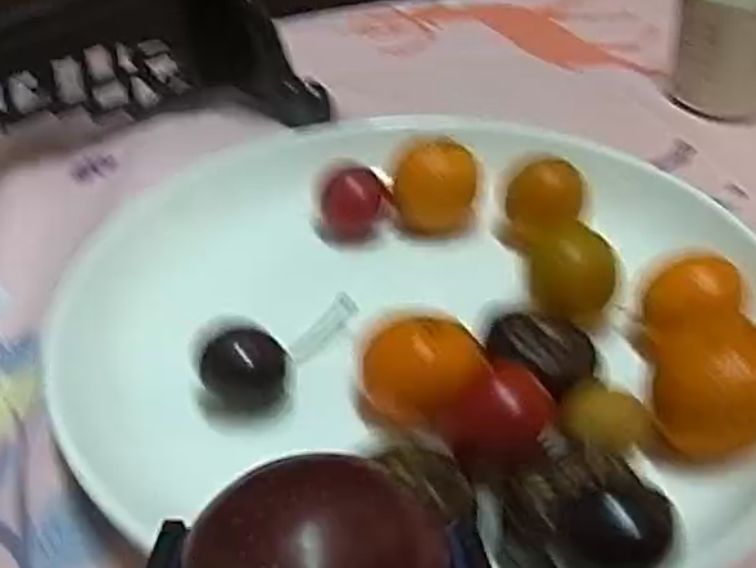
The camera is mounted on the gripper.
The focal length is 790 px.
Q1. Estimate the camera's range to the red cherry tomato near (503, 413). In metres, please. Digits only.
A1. 0.208

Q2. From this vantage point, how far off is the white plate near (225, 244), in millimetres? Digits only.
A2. 318

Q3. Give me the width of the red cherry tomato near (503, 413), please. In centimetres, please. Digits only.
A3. 3.1

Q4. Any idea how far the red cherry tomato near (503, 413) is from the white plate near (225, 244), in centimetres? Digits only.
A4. 15.2

